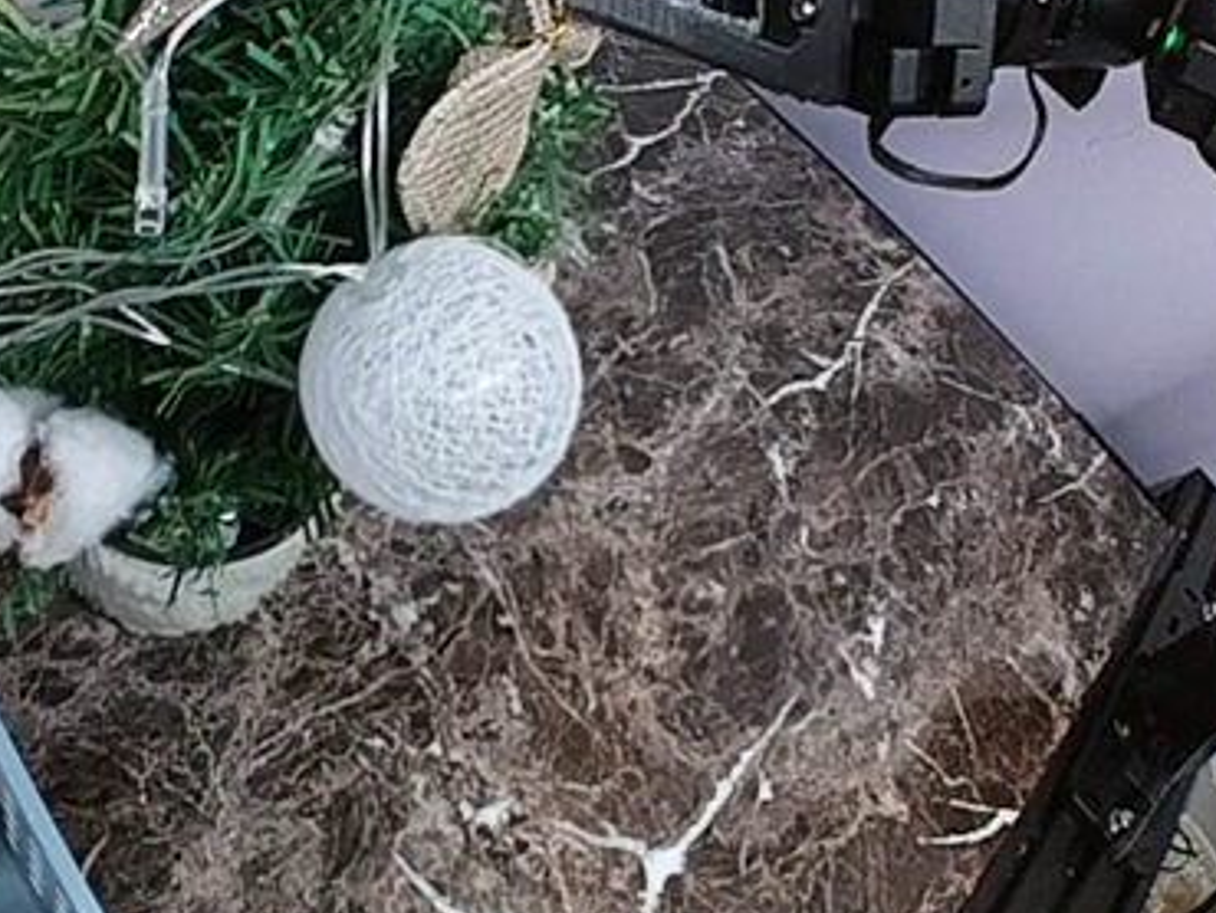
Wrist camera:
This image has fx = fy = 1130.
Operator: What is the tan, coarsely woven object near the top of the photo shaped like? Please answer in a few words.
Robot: A leaf
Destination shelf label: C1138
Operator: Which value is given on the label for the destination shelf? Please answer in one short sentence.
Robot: The destination shelf label is C1138.
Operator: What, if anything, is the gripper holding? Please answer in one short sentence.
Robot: The gripper does not appear to be holding anything.
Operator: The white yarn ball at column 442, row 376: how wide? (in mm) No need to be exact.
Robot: 50 mm
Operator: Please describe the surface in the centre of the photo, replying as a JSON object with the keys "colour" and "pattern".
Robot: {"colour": "dark brown", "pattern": "marbled with pale veins"}
